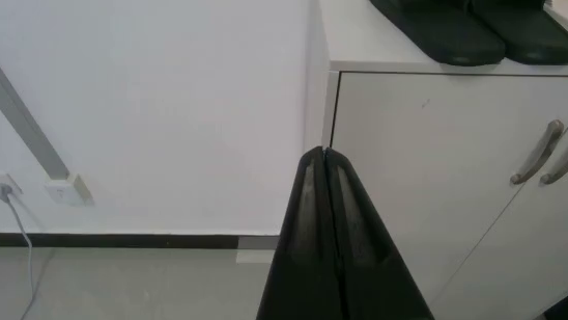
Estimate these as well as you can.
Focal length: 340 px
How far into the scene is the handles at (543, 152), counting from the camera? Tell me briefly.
Roughly 34.4 cm.
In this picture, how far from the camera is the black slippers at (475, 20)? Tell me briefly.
31.9 cm.
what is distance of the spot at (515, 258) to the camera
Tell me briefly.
The camera is 52.3 cm from the spot at (515, 258).
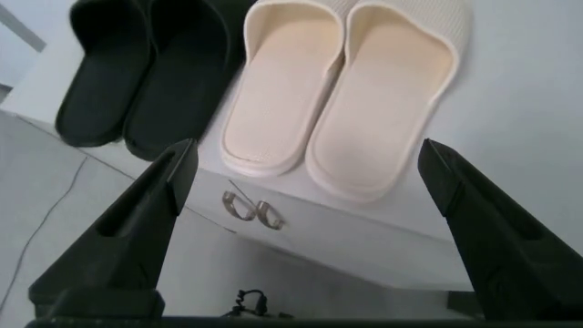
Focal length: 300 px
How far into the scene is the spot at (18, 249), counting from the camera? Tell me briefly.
Roughly 117.7 cm.
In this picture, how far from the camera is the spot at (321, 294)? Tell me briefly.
92.9 cm.
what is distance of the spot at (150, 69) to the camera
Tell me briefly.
The camera is 36.4 cm from the spot at (150, 69).
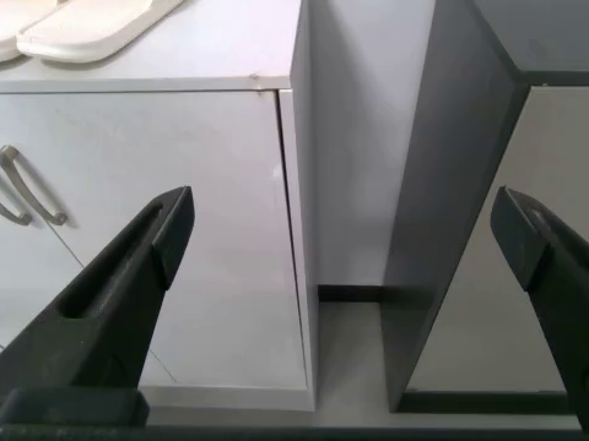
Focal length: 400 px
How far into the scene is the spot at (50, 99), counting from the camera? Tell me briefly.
Roughly 33.9 cm.
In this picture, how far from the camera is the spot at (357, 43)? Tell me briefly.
58.7 cm.
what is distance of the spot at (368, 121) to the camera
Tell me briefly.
The camera is 68.3 cm from the spot at (368, 121).
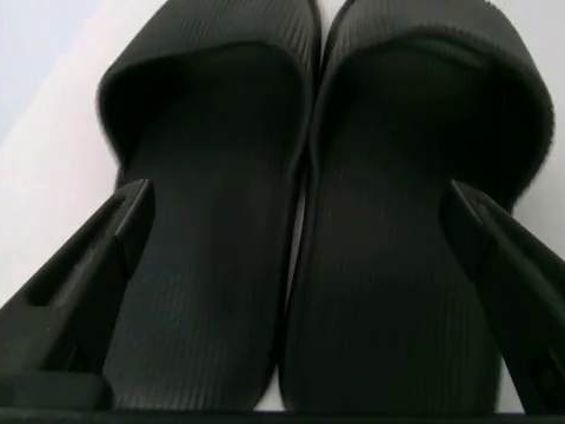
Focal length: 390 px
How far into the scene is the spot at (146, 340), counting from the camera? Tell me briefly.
Roughly 16.0 cm.
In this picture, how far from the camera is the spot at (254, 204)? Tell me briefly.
18.5 cm.
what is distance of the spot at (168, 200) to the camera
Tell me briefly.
The camera is 18.7 cm from the spot at (168, 200).
